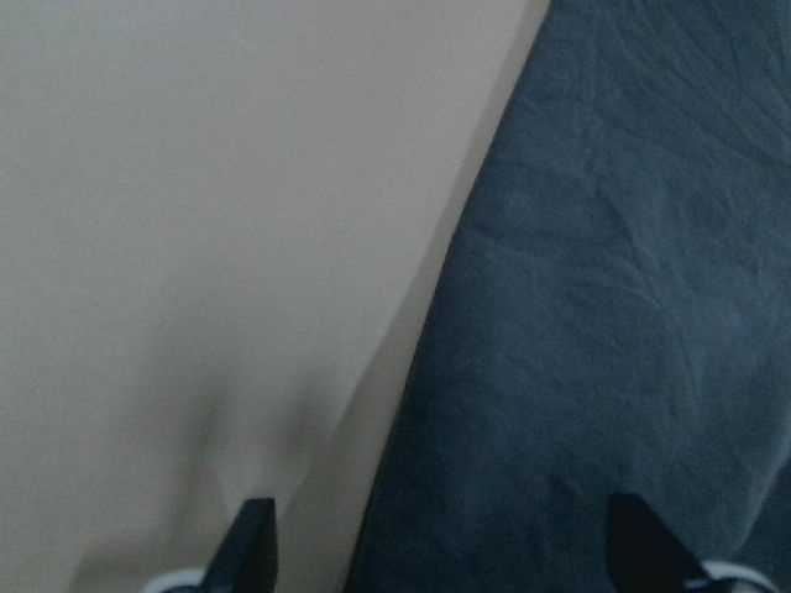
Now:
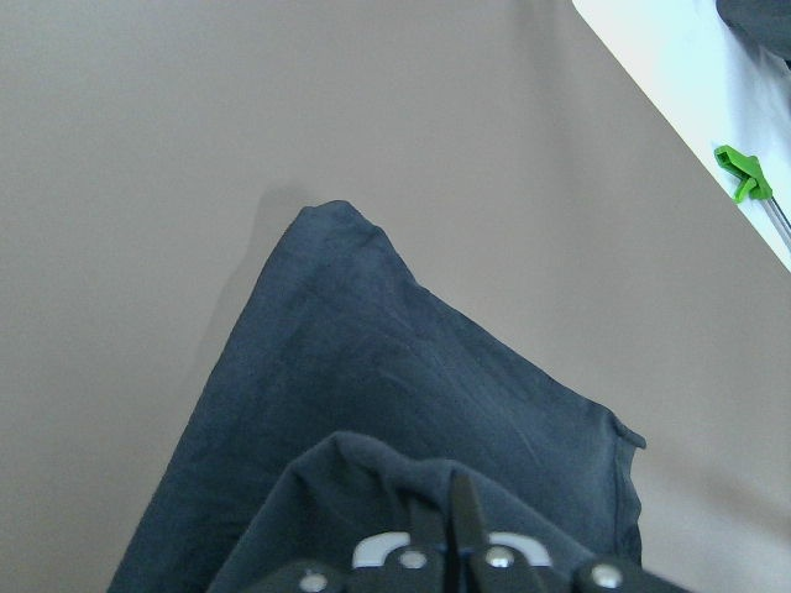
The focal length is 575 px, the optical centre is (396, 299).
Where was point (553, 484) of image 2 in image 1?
out of view
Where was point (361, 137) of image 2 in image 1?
out of view
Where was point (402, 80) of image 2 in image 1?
out of view
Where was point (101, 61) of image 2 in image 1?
out of view
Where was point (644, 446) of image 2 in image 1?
out of view
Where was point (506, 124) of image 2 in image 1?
out of view
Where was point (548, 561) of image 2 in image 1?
on the gripper
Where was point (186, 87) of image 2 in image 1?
out of view
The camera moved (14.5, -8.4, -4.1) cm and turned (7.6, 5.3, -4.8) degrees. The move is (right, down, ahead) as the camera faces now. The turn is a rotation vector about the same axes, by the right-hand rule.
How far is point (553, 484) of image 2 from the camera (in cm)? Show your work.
Same point in image 1: out of view, so can't triangulate
Estimated depth ≈ 37.9 cm
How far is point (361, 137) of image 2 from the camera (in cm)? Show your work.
Same point in image 1: out of view, so can't triangulate
Estimated depth ≈ 37.6 cm
